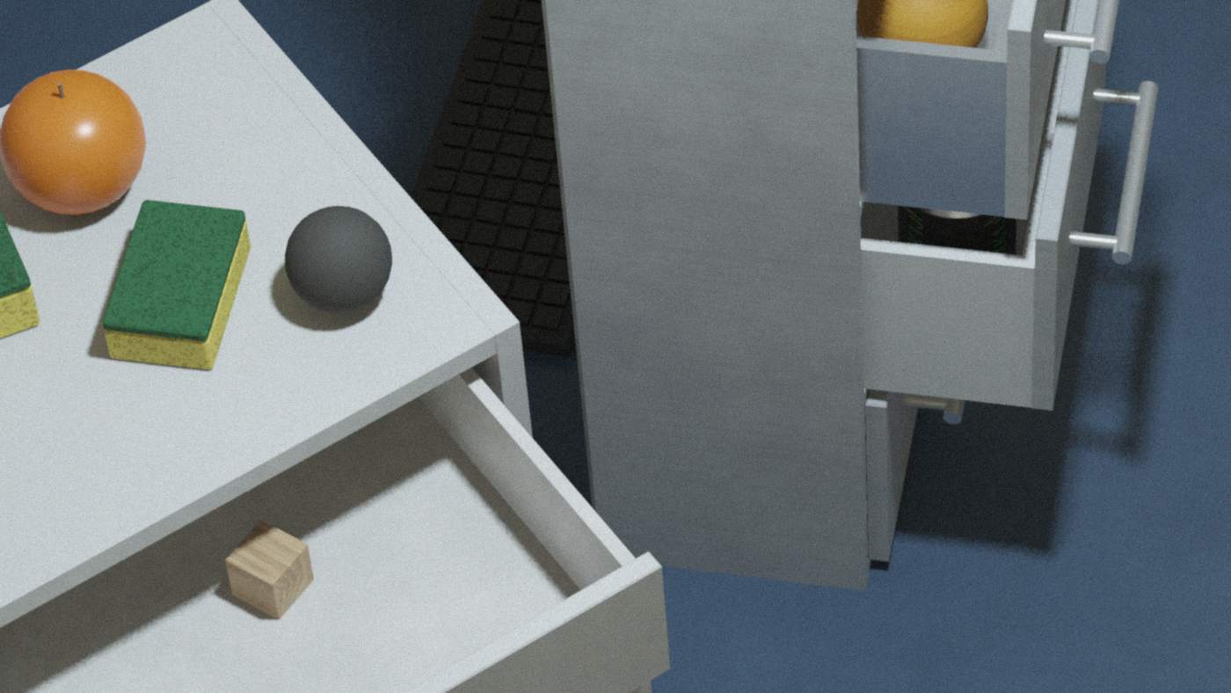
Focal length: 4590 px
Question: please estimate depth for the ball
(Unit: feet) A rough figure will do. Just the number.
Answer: 8

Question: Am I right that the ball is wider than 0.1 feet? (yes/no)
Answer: Yes.

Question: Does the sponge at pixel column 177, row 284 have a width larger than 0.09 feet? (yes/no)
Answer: Yes.

